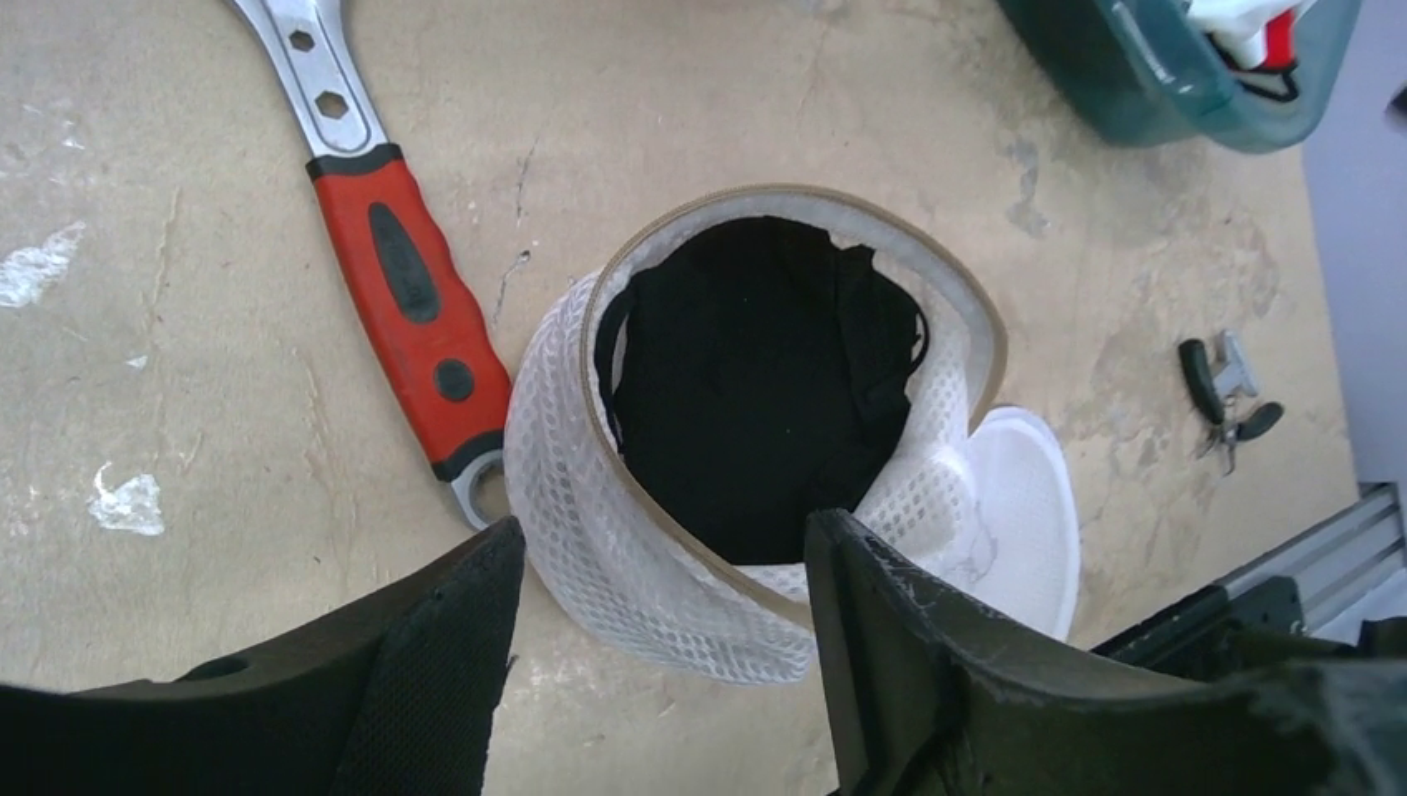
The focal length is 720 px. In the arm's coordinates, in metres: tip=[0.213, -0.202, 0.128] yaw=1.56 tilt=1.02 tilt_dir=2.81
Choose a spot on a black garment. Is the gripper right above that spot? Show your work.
Black garment: at (759, 405)
Going straight down, the gripper lands at: (625, 519)
Gap right in the image ≈ 0.065 m
Gap up in the image ≈ 0.036 m
Image right, in the arm's axes = (cos(yaw), sin(yaw)) = (cos(1.56), sin(1.56)) = (0.011, 1.000)
Image up, in the arm's axes = (-sin(yaw), cos(yaw)) = (-1.000, 0.011)
Move = gap right × image right + gap up × image up = 0.065 × (0.011, 1.000) + 0.036 × (-1.000, 0.011) = (-0.035, 0.065) m
New position = tip + move = (0.213, -0.202) + (-0.035, 0.065) = (0.178, -0.137) m
Distance to move = √((-0.035)² + 0.065²) = 0.074 m
Lined up (within 0.02 m)? 0.074 ≥ 0.02, so no
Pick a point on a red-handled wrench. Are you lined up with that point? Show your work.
Red-handled wrench: at (417, 307)
Going straight down, the gripper lands at: (625, 519)
Gap right in the image ≈ -0.043 m
Gap up in the image ≈ 0.065 m
Image right, in the arm's axes = (cos(yaw), sin(yaw)) = (cos(1.56), sin(1.56)) = (0.011, 1.000)
Image up, in the arm's axes = (-sin(yaw), cos(yaw)) = (-1.000, 0.011)
Move = gap right × image right + gap up × image up = -0.043 × (0.011, 1.000) + 0.065 × (-1.000, 0.011) = (-0.065, -0.042) m
New position = tip + move = (0.213, -0.202) + (-0.065, -0.042) = (0.148, -0.244) m
Distance to move = √((-0.065)² + (-0.042)²) = 0.077 m
Lined up (within 0.02 m)? 0.077 ≥ 0.02, so no
